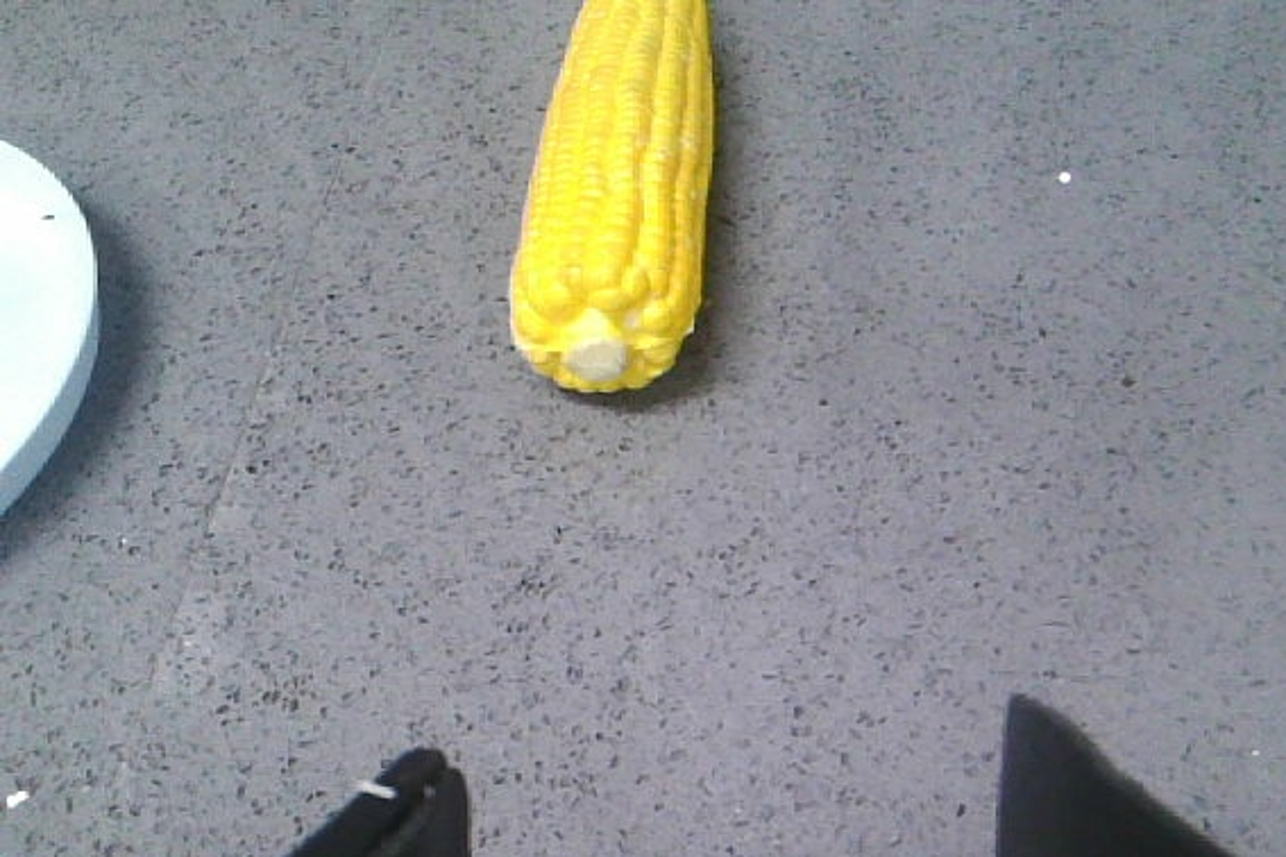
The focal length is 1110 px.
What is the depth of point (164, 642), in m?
0.265
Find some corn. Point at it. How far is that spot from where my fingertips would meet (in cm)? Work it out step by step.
Where the fingertips would meet: pixel (747, 824), depth: about 11.7 cm
Corn: pixel (613, 239), depth: about 27.0 cm
Forward = object depth - fingertip depth = 27.0 - 11.7 = 15.3 cm
Right of the fingertips: about -2.8 cm
Down from the fingertips: about -9.9 cm
Total distance = sqrt(forward^2 + right^2 + down^2) = sqrt(15.3^2 + (-2.8)^2 + (-9.9)^2) = 18.4 cm
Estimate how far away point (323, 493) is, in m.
0.287
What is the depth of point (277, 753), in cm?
25.0
